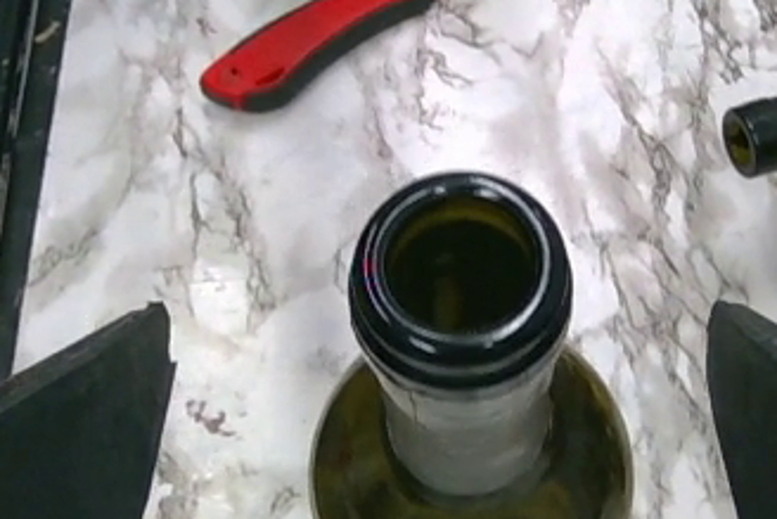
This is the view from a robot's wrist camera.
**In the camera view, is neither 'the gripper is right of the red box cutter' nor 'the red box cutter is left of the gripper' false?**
Yes.

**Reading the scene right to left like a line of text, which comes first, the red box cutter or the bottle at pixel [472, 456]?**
The bottle.

